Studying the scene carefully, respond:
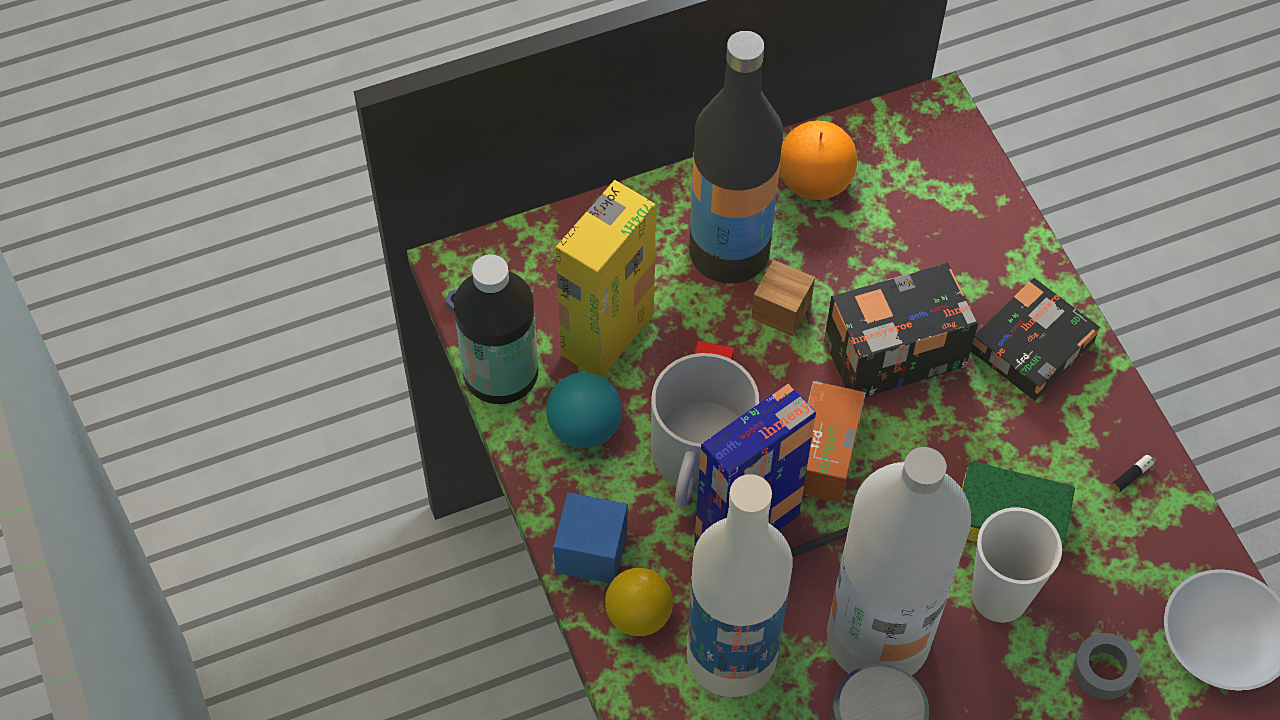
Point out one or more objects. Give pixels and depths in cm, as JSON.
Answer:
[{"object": "cup", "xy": [1016, 557], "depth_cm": 173.7}, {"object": "bottle", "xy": [898, 564], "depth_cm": 151.4}]

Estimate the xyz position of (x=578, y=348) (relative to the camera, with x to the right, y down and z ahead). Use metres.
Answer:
(-0.055, -0.010, 1.838)

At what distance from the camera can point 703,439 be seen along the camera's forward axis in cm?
182.5

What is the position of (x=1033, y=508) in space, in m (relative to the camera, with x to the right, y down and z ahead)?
(0.337, 0.127, 1.762)

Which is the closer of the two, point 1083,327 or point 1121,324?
point 1083,327

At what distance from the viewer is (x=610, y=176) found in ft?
6.747

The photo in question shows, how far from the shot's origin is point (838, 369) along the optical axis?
186.2 centimetres

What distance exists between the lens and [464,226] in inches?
79.91

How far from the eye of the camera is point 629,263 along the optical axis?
5.780ft

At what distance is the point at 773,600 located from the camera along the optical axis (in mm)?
1555

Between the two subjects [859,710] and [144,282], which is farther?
[144,282]

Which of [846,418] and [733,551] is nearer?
[733,551]

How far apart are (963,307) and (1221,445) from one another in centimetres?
91.2

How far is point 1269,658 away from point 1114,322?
1.013 metres

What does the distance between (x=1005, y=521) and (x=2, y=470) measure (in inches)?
31.97

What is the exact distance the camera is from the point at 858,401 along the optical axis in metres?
1.795

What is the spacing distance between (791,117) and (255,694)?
93.7 centimetres

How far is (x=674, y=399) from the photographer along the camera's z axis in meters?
1.825
